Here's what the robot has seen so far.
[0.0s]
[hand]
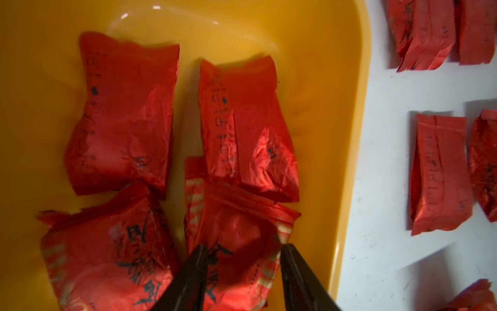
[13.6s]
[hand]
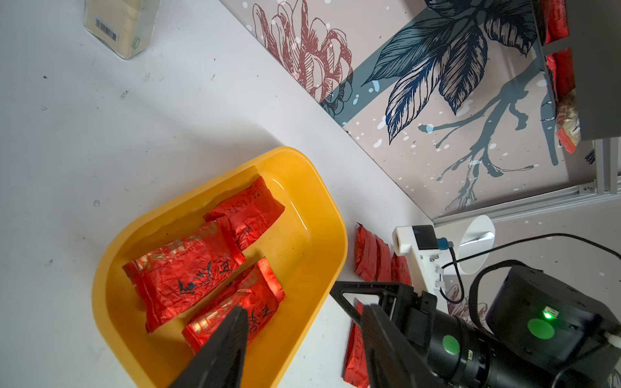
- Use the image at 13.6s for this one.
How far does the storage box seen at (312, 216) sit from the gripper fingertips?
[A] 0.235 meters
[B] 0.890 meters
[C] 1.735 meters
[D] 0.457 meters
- [A] 0.235 meters
